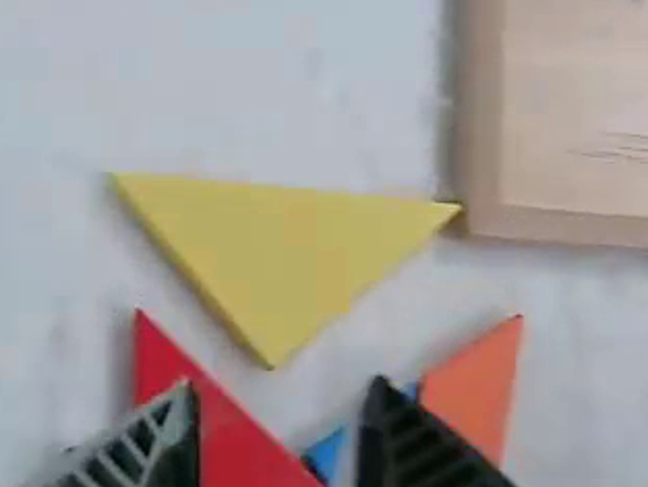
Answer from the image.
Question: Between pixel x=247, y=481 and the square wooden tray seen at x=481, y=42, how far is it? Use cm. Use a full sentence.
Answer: The real-world distance between the square wooden tray seen at x=481, y=42 and pixel x=247, y=481 is approximately 14.2 cm.

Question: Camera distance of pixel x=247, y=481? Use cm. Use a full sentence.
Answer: The distance from the camera to pixel x=247, y=481 is 23.1 cm.

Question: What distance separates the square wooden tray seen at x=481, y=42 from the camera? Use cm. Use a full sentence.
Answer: Measured from the camera, the square wooden tray seen at x=481, y=42 is 27.7 cm away.

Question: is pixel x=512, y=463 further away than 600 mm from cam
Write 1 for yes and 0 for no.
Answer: 0

